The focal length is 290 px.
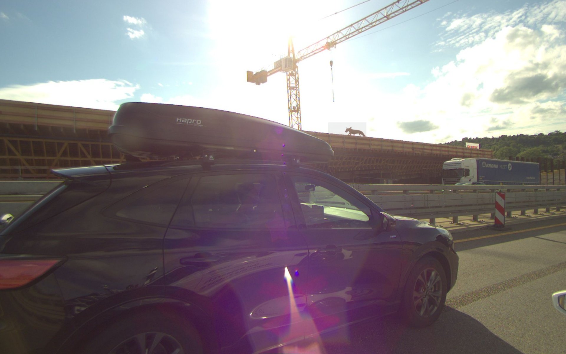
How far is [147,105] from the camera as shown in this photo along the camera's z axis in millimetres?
2117

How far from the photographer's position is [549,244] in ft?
22.9

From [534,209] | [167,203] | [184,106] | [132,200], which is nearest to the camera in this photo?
[132,200]

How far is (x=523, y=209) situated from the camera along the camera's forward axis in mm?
13986

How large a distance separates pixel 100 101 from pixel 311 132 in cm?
2515

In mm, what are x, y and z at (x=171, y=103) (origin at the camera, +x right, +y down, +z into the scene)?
(-863, -551, 2193)

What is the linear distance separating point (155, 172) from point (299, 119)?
58643mm

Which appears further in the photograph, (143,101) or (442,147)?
(442,147)

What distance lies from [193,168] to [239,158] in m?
0.54

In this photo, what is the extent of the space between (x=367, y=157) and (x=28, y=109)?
31.5 metres

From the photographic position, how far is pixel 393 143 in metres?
32.5

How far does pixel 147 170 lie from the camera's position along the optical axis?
6.25ft

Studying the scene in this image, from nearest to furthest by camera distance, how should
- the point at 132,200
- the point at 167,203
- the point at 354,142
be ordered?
1. the point at 132,200
2. the point at 167,203
3. the point at 354,142

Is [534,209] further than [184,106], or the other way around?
[534,209]

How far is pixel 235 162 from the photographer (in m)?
2.37

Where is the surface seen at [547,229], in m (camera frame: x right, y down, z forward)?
(8.10, 1.51, 8.95)

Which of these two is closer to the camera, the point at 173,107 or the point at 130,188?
the point at 130,188

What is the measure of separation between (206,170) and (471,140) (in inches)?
1882

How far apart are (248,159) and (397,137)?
3358 centimetres

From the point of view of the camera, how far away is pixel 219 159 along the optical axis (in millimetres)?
2259

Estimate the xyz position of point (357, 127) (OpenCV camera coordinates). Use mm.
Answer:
(7382, -5041, 29798)

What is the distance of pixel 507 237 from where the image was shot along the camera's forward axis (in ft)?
25.6

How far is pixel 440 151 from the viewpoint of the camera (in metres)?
37.1
